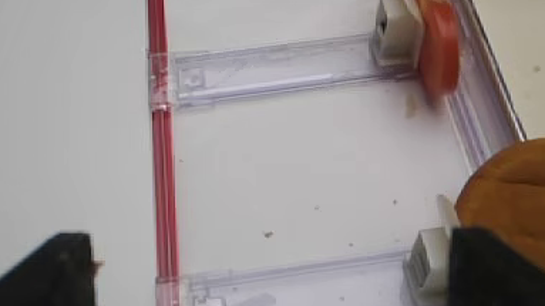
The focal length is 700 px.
Question: How long is the tomato slice @ (x=440, y=54) physically?
Answer: 5.1 centimetres

